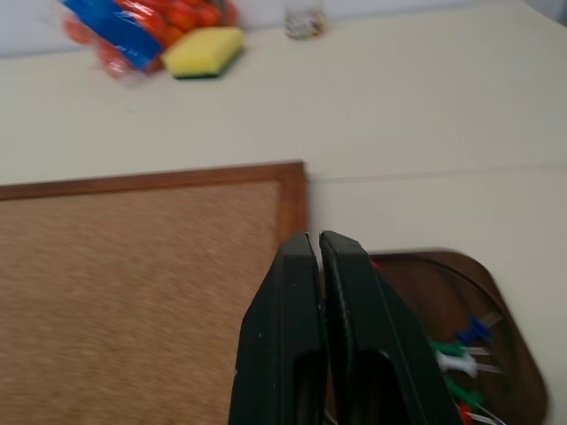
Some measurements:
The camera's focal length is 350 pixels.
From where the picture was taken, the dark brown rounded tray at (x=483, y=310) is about 16.4 cm away.
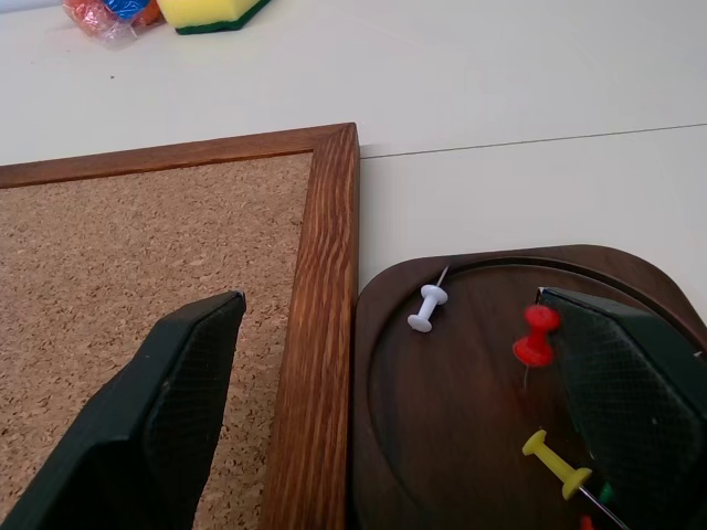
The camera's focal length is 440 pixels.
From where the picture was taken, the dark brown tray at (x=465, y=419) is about 10.8 cm away.
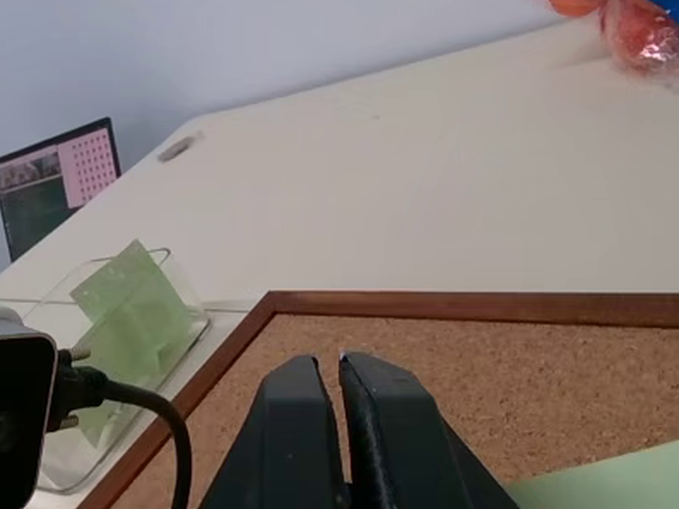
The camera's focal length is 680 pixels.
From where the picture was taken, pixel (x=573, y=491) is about 8.5 cm away.
